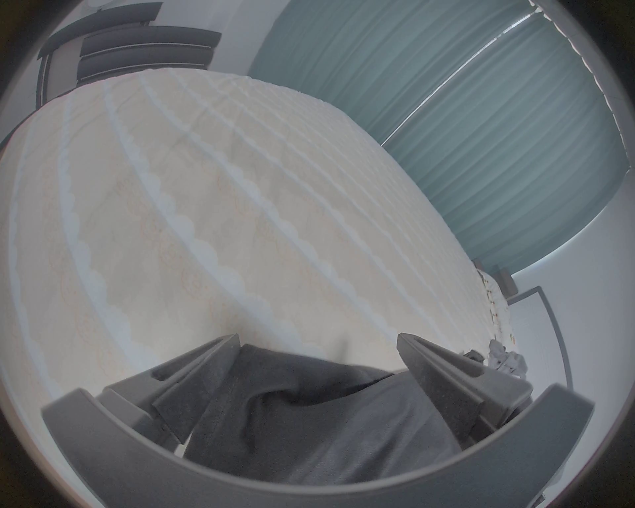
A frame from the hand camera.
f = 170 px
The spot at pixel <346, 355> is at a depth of 13.6 centimeters.
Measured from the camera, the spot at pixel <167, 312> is 8.2 centimeters away.
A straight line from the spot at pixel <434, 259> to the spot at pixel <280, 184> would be 42.0 centimeters long.
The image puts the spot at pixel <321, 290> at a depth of 15.5 centimeters.
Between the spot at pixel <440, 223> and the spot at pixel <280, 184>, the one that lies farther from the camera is the spot at pixel <440, 223>.
